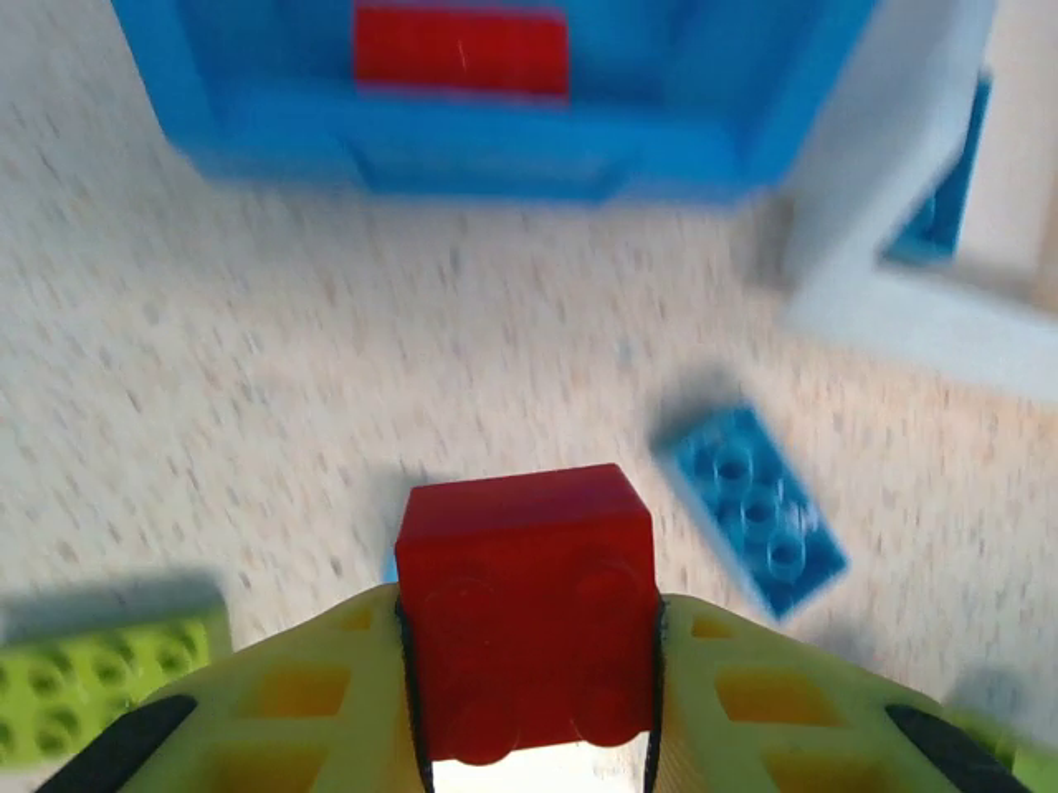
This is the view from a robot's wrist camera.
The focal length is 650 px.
How far into the scene is the red block at (x=531, y=602), counting from the camera in cm? Use a full sentence. From where the picture was taken, the red block at (x=531, y=602) is about 7.8 centimetres away.
How distant is the blue bin at (x=696, y=94) from the red block at (x=531, y=602) in cm? Use a full sentence. Taking depth into account, the red block at (x=531, y=602) and the blue bin at (x=696, y=94) are 16.9 centimetres apart.
narrower than 1.4 centimetres, the red block at (x=531, y=602)? no
